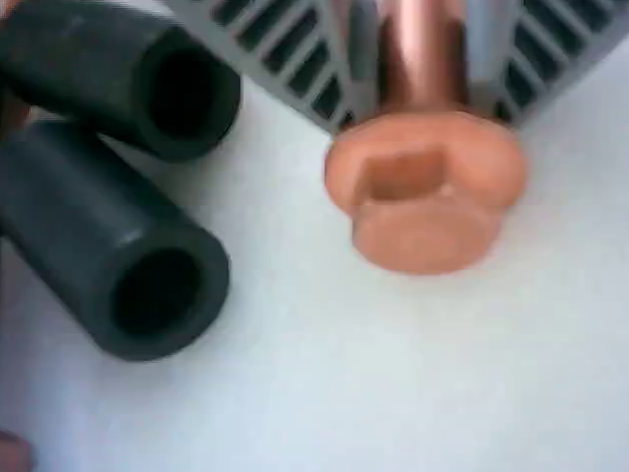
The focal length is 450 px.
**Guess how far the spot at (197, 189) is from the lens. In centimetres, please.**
11.6 centimeters

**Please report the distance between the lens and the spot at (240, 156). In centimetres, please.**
11.8 centimeters

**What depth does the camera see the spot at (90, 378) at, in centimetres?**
12.0 centimeters

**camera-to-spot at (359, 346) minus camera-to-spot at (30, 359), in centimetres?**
2.9 centimeters

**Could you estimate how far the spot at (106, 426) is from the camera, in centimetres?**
12.3 centimeters

